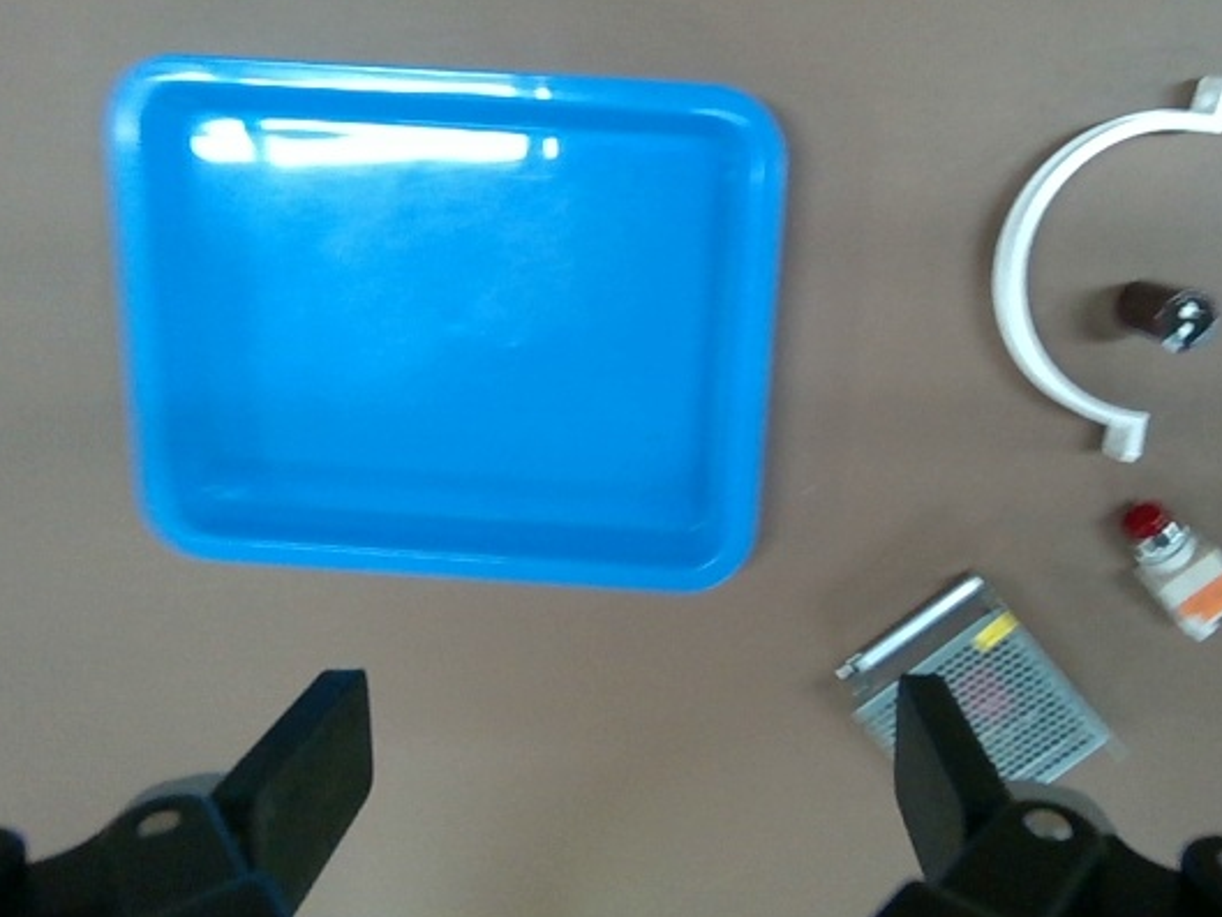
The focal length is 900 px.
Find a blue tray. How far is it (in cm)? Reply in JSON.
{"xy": [453, 315], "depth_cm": 48.6}
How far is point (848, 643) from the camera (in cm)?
53.0
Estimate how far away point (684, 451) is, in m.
0.503
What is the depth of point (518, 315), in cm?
48.5
